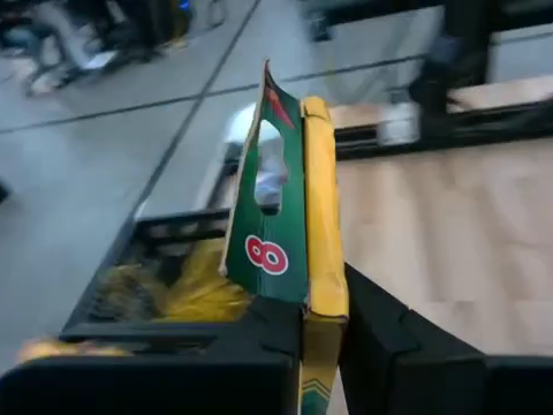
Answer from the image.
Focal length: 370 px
I need the actual distance from the point at (157, 85) to the point at (154, 65), not the on-screen one. Round it.
2 ft
Which lies at a shorter distance from the camera: the point at (198, 141) or the point at (154, 65)?
1: the point at (198, 141)
2: the point at (154, 65)
1
Seen from the camera, which is farther off, the point at (201, 150) or the point at (17, 140)?
1: the point at (17, 140)
2: the point at (201, 150)
1
What's the distance between the point at (201, 150) and the point at (17, 140)?
1: 7 ft
2: 12 ft
3: 4 ft
1
